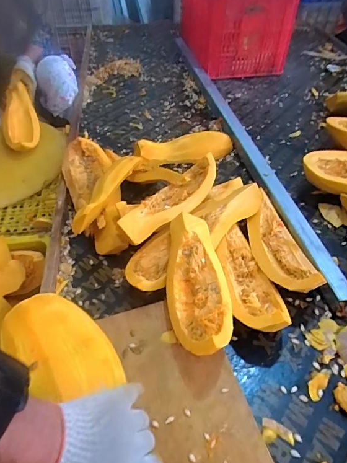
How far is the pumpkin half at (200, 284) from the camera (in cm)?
61.4
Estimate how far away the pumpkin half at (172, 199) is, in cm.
76.8
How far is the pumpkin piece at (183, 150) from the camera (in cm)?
99.7
